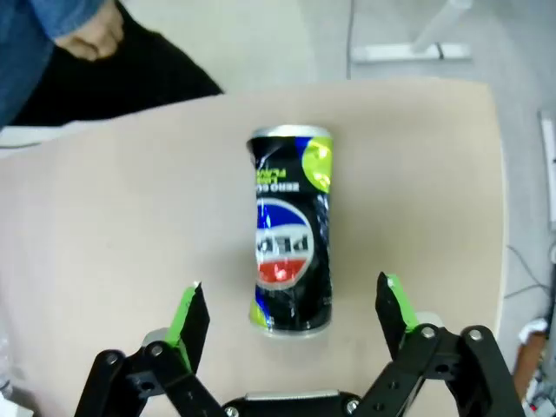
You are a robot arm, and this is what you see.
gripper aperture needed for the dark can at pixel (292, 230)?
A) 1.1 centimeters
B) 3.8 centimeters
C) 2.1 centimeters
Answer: B
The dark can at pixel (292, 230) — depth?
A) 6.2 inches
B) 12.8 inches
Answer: A
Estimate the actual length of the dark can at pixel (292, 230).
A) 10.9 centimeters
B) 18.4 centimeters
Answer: A
